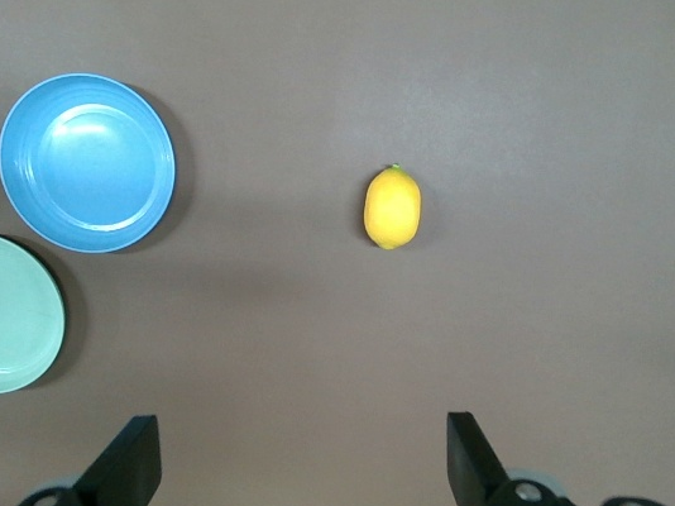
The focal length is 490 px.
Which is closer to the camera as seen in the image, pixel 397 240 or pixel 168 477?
pixel 397 240

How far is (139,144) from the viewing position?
54.9 centimetres

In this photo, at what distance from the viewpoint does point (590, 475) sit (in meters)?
0.625

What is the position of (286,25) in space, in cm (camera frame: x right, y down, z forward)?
(-5.7, -25.2, 53.5)

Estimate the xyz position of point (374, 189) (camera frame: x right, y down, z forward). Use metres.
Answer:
(0.039, -0.068, 0.517)

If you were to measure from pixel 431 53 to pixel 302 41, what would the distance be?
0.473ft

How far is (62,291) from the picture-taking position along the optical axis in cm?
59.2

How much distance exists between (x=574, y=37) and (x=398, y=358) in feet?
1.374

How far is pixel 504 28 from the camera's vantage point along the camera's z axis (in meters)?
0.532

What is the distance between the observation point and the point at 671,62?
53.5 centimetres

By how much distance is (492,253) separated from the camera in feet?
1.894

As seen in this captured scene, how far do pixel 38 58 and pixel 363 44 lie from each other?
0.368 m

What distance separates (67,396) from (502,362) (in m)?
0.545

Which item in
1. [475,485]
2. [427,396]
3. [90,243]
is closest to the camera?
[475,485]

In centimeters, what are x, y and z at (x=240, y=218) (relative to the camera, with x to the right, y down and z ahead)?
(-11.3, -4.1, 57.4)

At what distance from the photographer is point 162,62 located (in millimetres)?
544

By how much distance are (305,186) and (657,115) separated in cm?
40.8

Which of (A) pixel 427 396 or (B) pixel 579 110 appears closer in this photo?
(B) pixel 579 110

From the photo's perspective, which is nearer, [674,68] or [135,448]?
[135,448]

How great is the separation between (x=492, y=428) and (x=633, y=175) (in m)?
0.348

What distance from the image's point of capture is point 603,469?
62.4 centimetres

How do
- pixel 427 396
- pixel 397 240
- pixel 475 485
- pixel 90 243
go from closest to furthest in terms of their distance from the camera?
pixel 475 485, pixel 397 240, pixel 90 243, pixel 427 396

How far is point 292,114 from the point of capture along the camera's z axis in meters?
0.552
